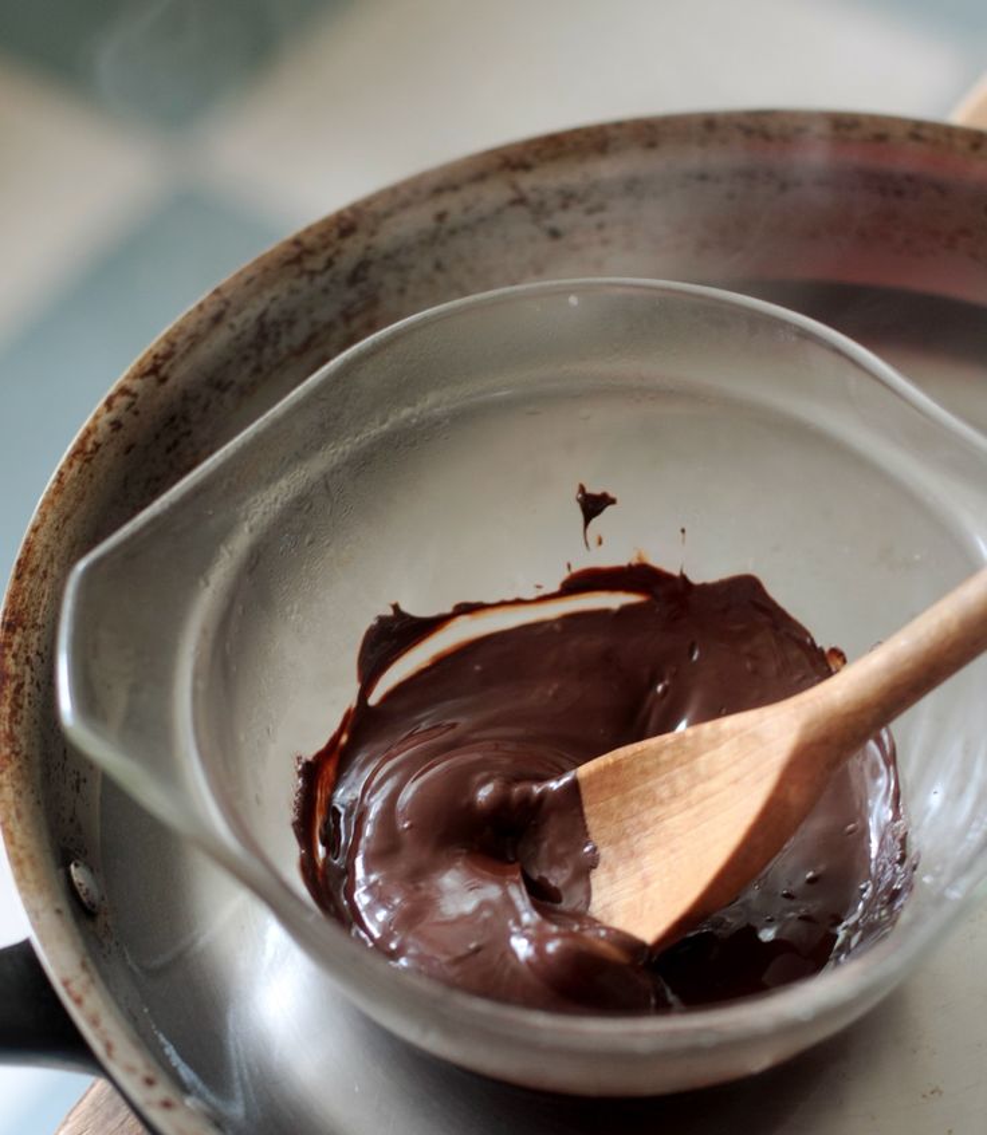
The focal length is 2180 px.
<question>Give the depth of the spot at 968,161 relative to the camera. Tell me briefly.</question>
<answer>It's roughly 55.9 centimeters from the lens.</answer>
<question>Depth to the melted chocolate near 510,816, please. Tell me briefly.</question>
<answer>47.5 centimeters.</answer>
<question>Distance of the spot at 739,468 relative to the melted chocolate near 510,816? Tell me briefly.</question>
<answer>They're about 9.9 centimeters apart.</answer>
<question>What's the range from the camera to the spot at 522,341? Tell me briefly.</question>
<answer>Close to 49.3 centimeters.</answer>
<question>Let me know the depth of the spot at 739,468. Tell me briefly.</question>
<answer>About 50.5 centimeters.</answer>
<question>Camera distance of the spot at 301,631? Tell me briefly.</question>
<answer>I'd say 48.1 centimeters.</answer>
